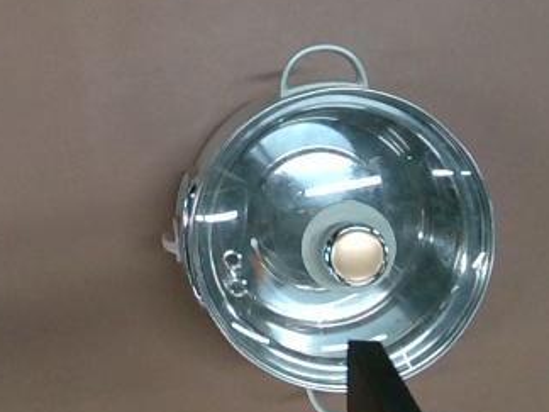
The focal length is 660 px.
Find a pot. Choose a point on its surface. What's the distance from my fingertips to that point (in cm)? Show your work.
Where the fingertips would meet: pixel (154, 353), depth ~ 16.4 cm
Pot: pixel (334, 221), depth ~ 48.3 cm
Ahead = object depth - fingertip depth = 48.3 - 16.4 = 31.9 cm
Right of the fingertips ~ 11.2 cm
Down from the fingertips ~ 1.9 cm
Straight-line distance = sqrt(ahead**2 + right**2 + down**2) = sqrt(31.9**2 + 11.2**2 + 1.9**2) = 33.9 cm
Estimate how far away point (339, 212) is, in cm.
48.8
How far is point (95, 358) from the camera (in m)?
0.65
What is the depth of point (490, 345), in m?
0.65
